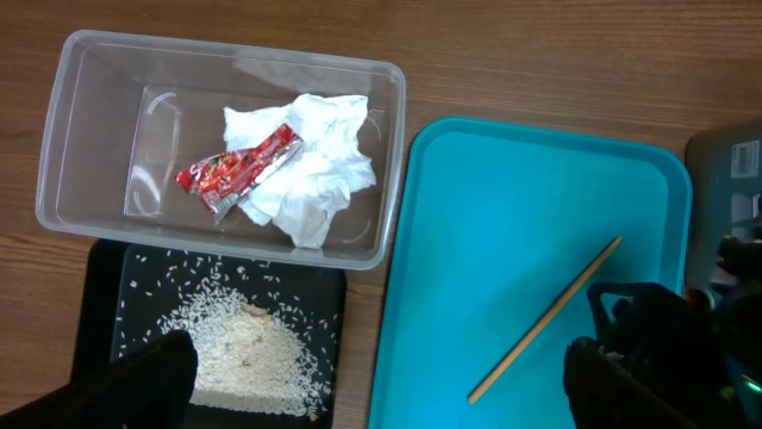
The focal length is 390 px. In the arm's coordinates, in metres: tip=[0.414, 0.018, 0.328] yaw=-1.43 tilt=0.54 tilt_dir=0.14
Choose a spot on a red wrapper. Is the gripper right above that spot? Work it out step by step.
Red wrapper: pixel (220, 178)
Where the gripper would land: (381, 271)
Gap right in the picture ~ -0.170 m
Gap up in the picture ~ 0.098 m
Picture right, in the arm's axes = (cos(yaw), sin(yaw)) = (cos(-1.43), sin(-1.43)) = (0.140, -0.990)
Picture up, in the arm's axes = (-sin(yaw), cos(yaw)) = (0.990, 0.140)
Move = gap right * picture right + gap up * picture up = -0.170 * (0.140, -0.990) + 0.098 * (0.990, 0.140) = (0.073, 0.182) m
New position = tip + move = (0.414, 0.018) + (0.073, 0.182) = (0.487, 0.200) m
Distance to move = sqrt(0.073**2 + 0.182**2) = 0.196 m
Lined up (within 0.02 m)? 0.196 >= 0.02, so no
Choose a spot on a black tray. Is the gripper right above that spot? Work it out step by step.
Black tray: pixel (117, 267)
Where the gripper would land: (381, 271)
Gap right in the picture ~ -0.296 m
Gap up in the picture ~ 0.002 m
Picture right, in the arm's axes = (cos(yaw), sin(yaw)) = (cos(-1.43), sin(-1.43)) = (0.140, -0.990)
Picture up, in the arm's axes = (-sin(yaw), cos(yaw)) = (0.990, 0.140)
Move = gap right * picture right + gap up * picture up = -0.296 * (0.140, -0.990) + 0.002 * (0.990, 0.140) = (-0.039, 0.293) m
New position = tip + move = (0.414, 0.018) + (-0.039, 0.293) = (0.375, 0.311) m
Distance to move = sqrt((-0.039)**2 + 0.293**2) = 0.296 m
Lined up (within 0.02 m)? 0.296 >= 0.02, so no
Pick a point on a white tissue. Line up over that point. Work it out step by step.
White tissue: pixel (298, 200)
Where the gripper would land: (381, 271)
Gap right in the picture ~ -0.089 m
Gap up in the picture ~ 0.075 m
Picture right, in the arm's axes = (cos(yaw), sin(yaw)) = (cos(-1.43), sin(-1.43)) = (0.140, -0.990)
Picture up, in the arm's axes = (-sin(yaw), cos(yaw)) = (0.990, 0.140)
Move = gap right * picture right + gap up * picture up = -0.089 * (0.140, -0.990) + 0.075 * (0.990, 0.140) = (0.062, 0.099) m
New position = tip + move = (0.414, 0.018) + (0.062, 0.099) = (0.476, 0.117) m
Distance to move = sqrt(0.062**2 + 0.099**2) = 0.117 m
Lined up already (within 0.02 m)? 0.117 >= 0.02, so no
